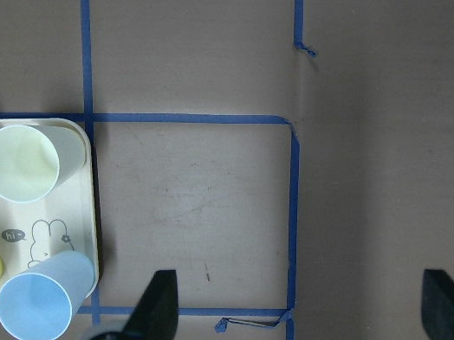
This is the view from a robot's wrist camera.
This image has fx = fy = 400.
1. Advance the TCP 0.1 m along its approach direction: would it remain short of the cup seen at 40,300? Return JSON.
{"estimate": true}
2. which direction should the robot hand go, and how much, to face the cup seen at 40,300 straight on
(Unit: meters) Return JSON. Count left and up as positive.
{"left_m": 0.279, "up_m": -0.165}
